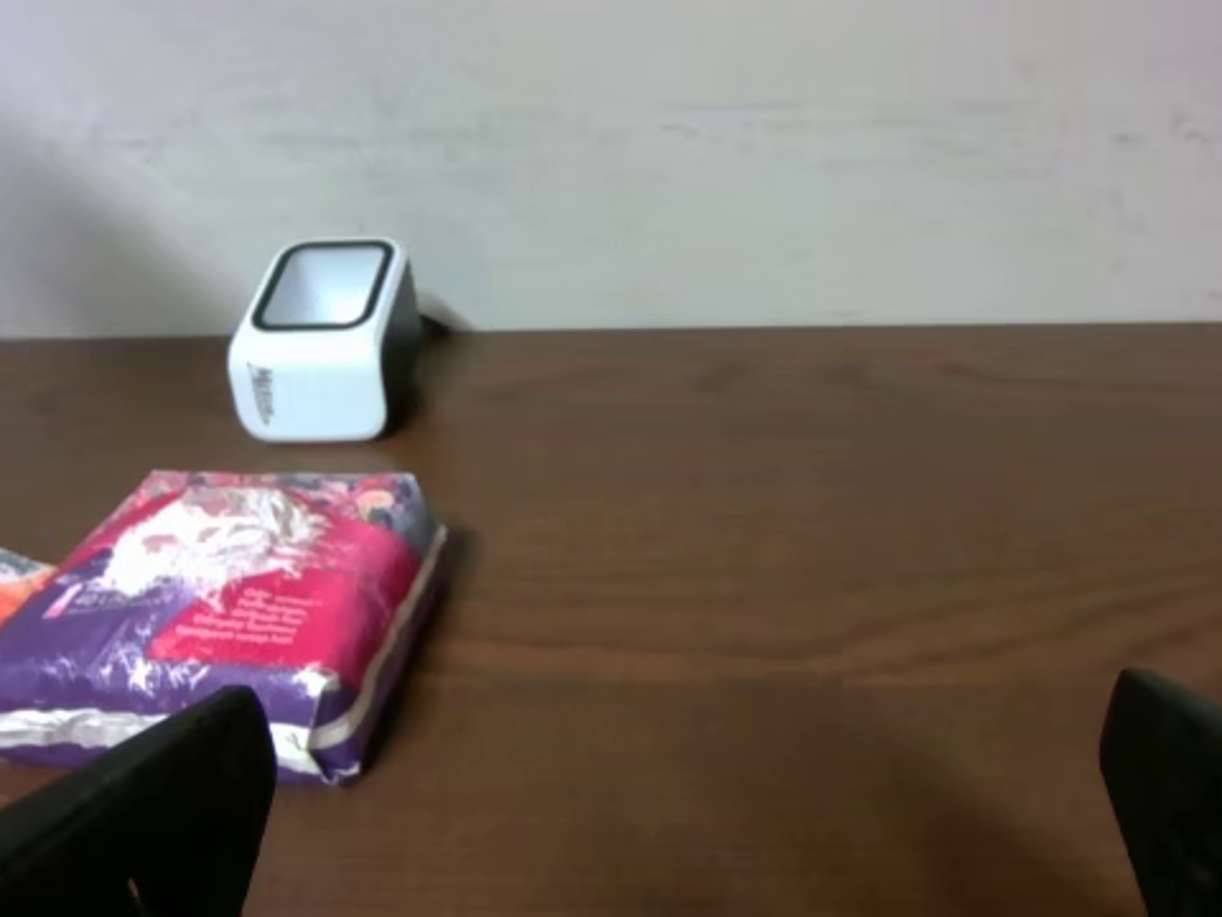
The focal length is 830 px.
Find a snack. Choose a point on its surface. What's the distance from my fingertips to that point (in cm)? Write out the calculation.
Where the fingertips would meet: pixel (670, 758), depth ≈ 9.5 cm
Snack: pixel (248, 582), depth ≈ 27.9 cm
Forward = object depth - fingertip depth = 27.9 - 9.5 = 18.4 cm
Right of the fingertips ≈ -14.4 cm
Down from the fingertips ≈ 0.8 cm
Total distance = √(forward² + right² + down²) = √(18.4² + (-14.4)² + 0.8²) = 23.4 cm
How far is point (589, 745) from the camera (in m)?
0.29
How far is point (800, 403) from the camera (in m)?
0.50
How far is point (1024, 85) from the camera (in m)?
0.51
